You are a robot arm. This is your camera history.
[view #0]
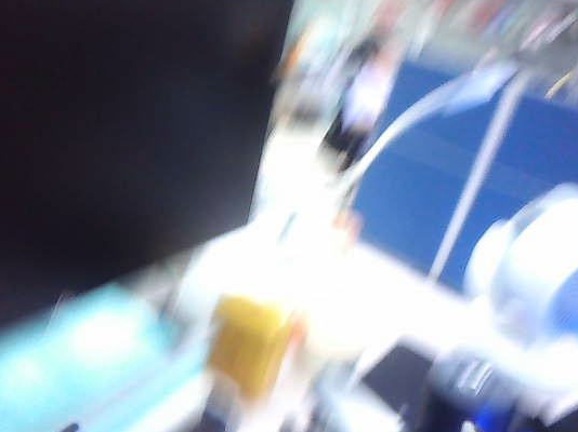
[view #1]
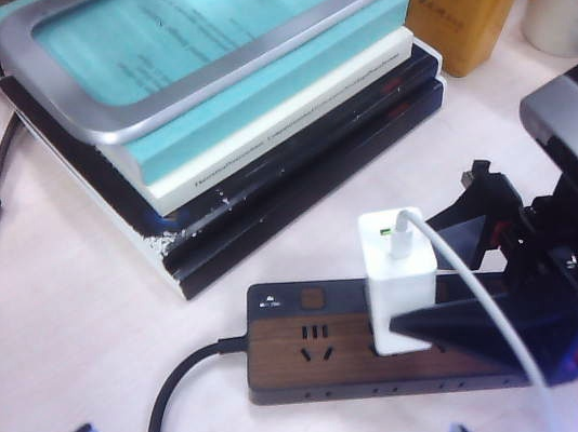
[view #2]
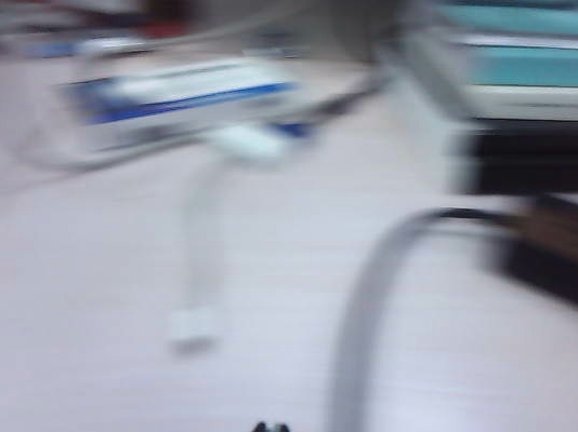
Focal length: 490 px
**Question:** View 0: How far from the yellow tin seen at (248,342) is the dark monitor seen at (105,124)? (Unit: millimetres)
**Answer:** Around 295 millimeters

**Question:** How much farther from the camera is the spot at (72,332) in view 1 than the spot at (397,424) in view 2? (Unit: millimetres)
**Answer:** 113 millimeters

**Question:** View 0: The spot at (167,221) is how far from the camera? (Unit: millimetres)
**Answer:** Around 463 millimeters

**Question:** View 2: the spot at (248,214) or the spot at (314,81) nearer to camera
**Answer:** The spot at (248,214)

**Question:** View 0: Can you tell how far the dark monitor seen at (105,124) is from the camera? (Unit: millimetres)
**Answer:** Around 361 millimeters

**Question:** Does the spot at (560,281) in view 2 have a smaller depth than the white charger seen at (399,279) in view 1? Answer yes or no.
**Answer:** No

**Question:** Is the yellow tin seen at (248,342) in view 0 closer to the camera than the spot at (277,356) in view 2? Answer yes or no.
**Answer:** No

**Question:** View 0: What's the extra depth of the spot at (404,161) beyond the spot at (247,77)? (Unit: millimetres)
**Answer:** Around 1034 millimeters

